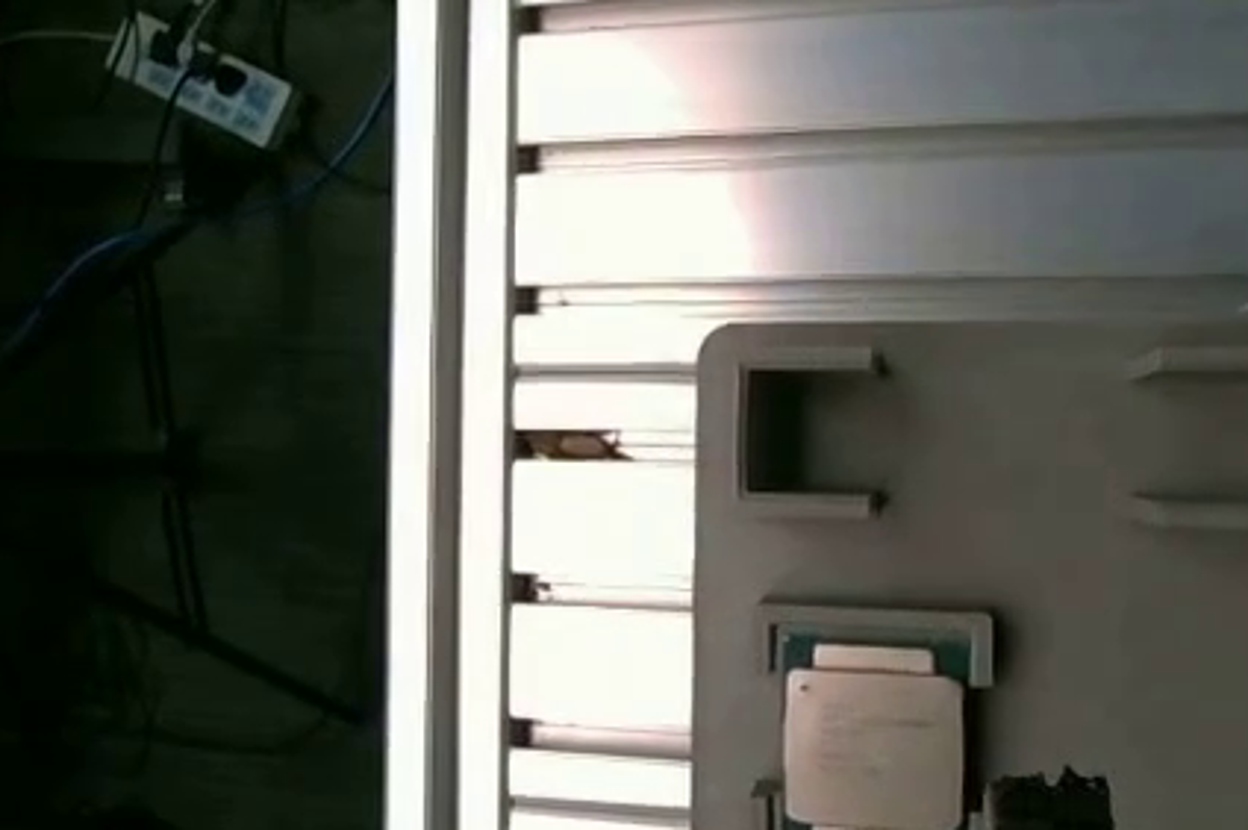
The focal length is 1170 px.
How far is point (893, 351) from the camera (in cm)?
28.9
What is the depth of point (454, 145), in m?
0.322
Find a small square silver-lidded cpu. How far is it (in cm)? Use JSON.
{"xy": [872, 740], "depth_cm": 27.2}
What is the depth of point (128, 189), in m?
1.224
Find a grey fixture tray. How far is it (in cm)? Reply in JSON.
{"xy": [1128, 495], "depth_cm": 27.5}
